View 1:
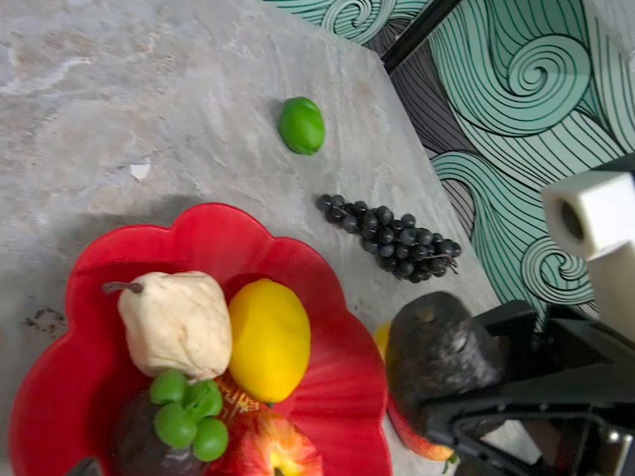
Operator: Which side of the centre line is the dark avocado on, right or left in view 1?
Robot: Right
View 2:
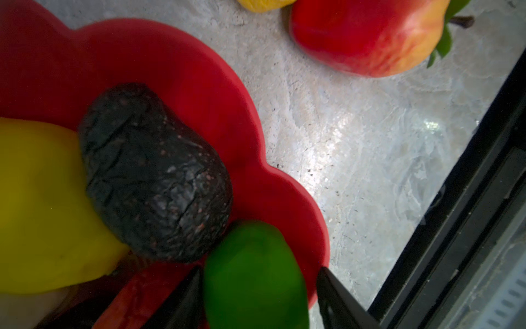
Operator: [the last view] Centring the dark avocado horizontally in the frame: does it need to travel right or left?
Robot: Right
